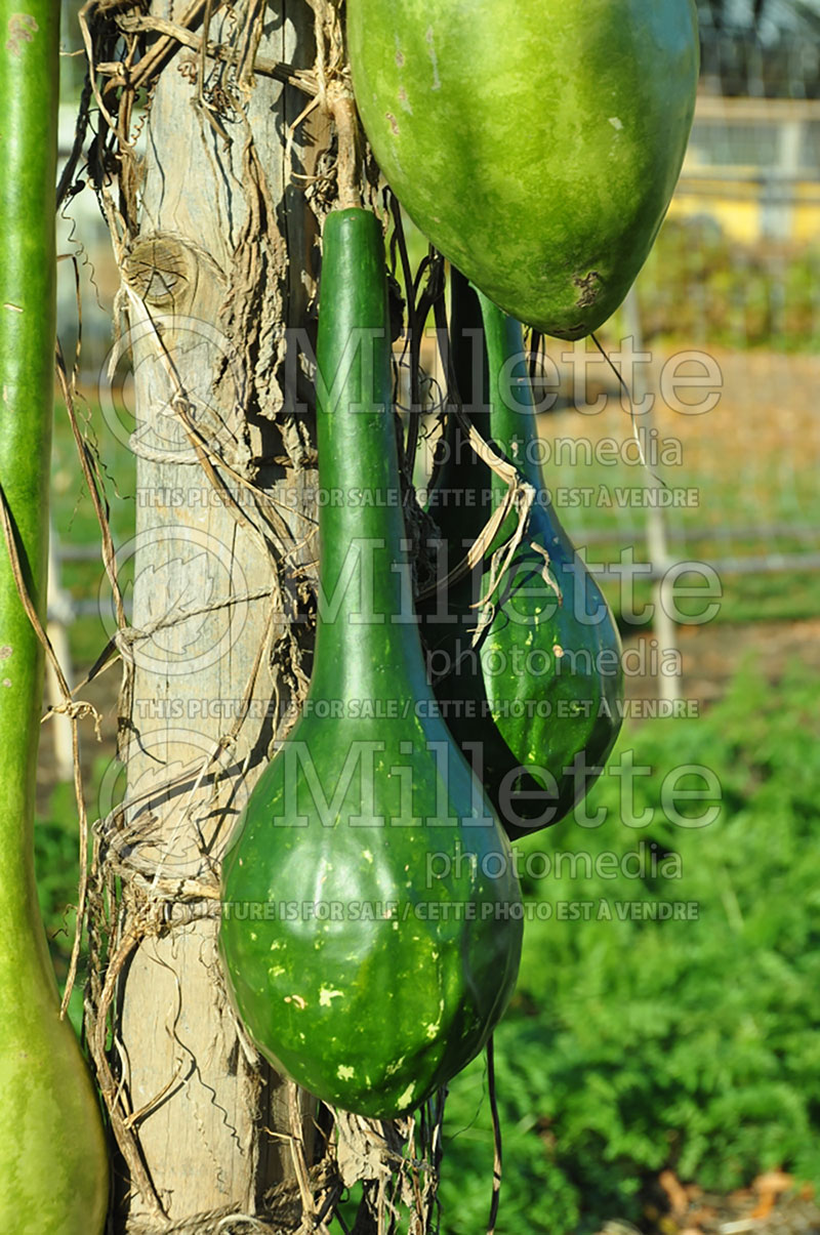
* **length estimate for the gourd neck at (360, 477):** 0.193m
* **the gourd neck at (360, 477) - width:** 0.031m
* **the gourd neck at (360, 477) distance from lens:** 0.792m
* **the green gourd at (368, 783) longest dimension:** 0.355m
